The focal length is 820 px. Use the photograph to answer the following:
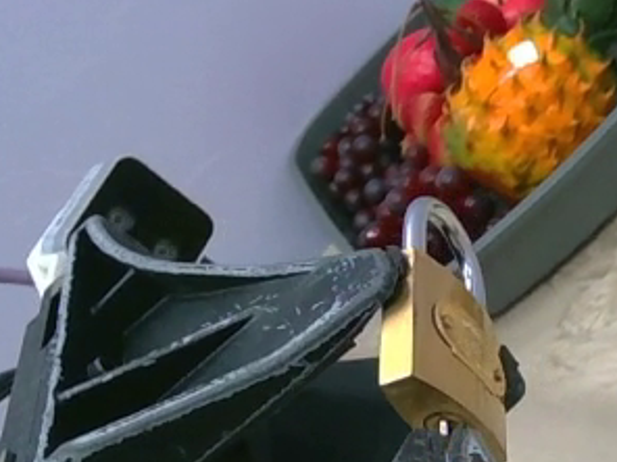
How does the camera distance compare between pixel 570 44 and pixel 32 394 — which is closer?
pixel 32 394

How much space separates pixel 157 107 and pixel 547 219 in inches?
14.20

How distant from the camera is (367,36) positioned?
0.787m

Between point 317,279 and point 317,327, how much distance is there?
1.4cm

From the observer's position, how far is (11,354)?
643 millimetres

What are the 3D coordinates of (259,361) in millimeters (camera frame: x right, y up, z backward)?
(-9, -25, -159)

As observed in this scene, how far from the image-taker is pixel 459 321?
0.523 feet

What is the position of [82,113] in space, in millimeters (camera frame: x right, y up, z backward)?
(-165, 85, -670)

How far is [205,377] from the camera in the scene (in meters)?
0.175

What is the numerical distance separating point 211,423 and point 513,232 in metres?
0.317

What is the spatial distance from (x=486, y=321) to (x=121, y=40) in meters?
0.568

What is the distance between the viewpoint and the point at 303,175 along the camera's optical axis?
2.283ft

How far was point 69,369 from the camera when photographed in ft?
0.632

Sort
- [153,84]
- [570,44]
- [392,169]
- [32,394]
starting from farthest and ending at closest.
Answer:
[153,84] > [392,169] > [570,44] > [32,394]

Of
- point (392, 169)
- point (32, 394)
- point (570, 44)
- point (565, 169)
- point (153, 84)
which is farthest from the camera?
point (153, 84)

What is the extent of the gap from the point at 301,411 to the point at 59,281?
7.7 cm

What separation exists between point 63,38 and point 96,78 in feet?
0.112

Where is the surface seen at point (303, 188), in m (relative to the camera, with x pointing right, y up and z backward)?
(-0.002, 0.033, -0.674)

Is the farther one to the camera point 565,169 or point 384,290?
point 565,169

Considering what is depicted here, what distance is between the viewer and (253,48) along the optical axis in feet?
2.410

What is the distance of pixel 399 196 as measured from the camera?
525mm

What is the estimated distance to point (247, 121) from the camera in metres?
0.733

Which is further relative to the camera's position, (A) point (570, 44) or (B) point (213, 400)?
(A) point (570, 44)
